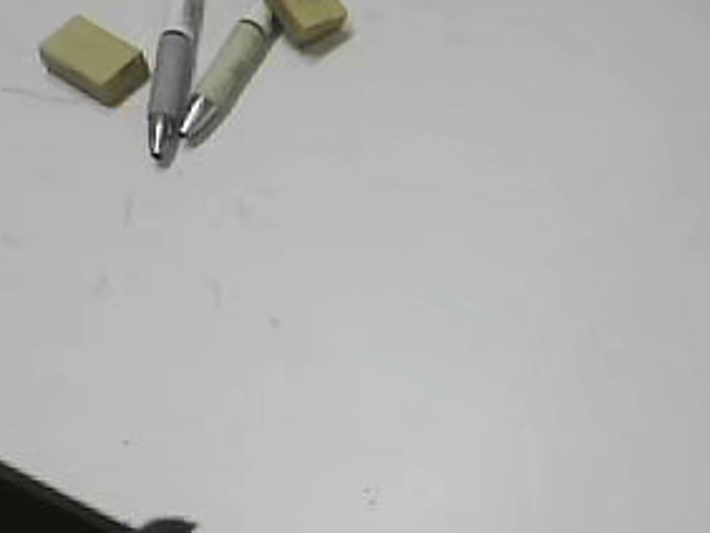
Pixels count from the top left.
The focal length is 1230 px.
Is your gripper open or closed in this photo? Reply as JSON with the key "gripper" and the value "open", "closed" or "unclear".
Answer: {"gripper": "unclear"}
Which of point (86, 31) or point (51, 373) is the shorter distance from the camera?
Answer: point (51, 373)
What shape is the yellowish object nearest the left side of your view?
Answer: It is a small rectangular block.
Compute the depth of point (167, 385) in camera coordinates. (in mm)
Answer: 388 millimeters
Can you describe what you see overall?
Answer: I see a mostly empty, pale surface with a few faint marks on it. Near the top left are two pens with metallic tips, one with a grey grip and one with a beige grip, and a yellowish block on either side of them. Something dark shows in the bottom-left corner.
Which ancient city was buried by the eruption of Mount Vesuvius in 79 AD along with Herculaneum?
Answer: The city was Pompeii.
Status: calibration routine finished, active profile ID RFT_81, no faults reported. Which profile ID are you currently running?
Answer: RFT_81
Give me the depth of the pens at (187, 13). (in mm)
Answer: 480 millimeters
